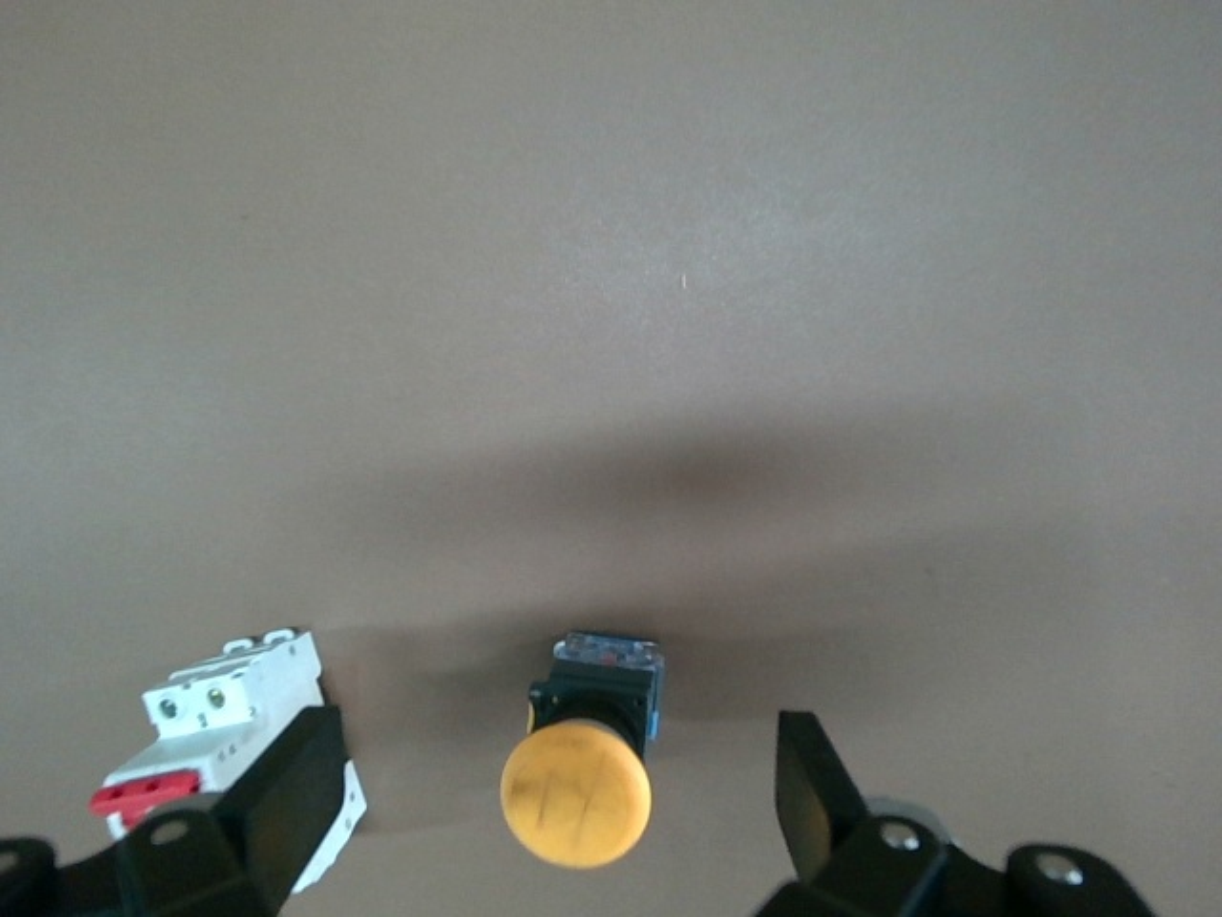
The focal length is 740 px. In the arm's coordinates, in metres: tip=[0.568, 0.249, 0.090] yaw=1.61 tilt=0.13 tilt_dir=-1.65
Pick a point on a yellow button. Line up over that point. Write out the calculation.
Yellow button: pixel (575, 799)
Spot straight below the gripper: (617, 604)
Offset right in the picture ≈ -0.002 m
Offset up in the picture ≈ -0.028 m
Picture right, in the arm's axes = (cos(yaw), sin(yaw)) = (cos(1.61), sin(1.61)) = (-0.039, 0.999)
Picture up, in the arm's axes = (-sin(yaw), cos(yaw)) = (-0.999, -0.039)
Move = offset right × picture right + offset up × picture up = -0.002 × (-0.039, 0.999) + (-0.028) × (-0.999, -0.039) = (0.028, -0.001) m
New position = tip + move = (0.568, 0.249) + (0.028, -0.001) = (0.596, 0.248) m
Distance to move = √(0.028² + (-0.001)²) = 0.028 m
Lined up before moving (within 0.02 m)? 0.028 ≥ 0.02, so no
